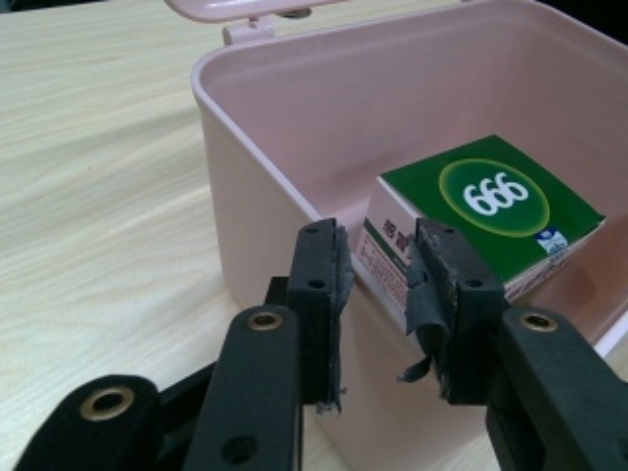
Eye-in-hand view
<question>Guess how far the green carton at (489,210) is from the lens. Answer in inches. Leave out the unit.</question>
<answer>7.4</answer>
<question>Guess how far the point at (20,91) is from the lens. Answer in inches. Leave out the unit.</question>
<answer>13.4</answer>
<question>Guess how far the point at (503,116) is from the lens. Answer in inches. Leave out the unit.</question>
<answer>10.9</answer>
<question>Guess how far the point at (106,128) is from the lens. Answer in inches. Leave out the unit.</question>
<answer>12.7</answer>
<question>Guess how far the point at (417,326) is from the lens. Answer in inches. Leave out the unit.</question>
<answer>3.2</answer>
